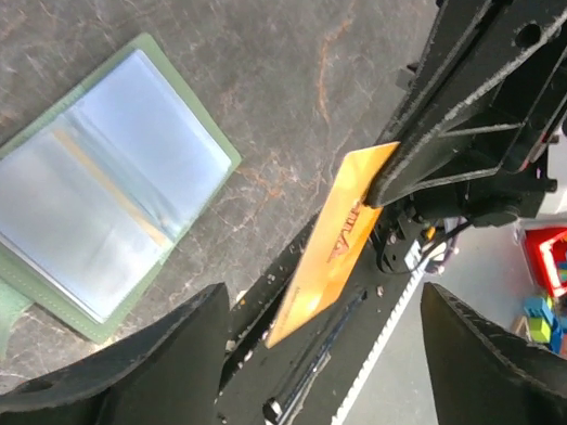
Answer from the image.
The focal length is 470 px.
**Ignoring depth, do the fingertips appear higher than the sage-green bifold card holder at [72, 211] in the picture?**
no

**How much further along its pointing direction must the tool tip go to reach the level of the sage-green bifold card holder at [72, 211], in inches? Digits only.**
3

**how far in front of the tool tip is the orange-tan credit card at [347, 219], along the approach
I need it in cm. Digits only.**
3

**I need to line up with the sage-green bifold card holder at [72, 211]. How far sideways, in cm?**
left by 13

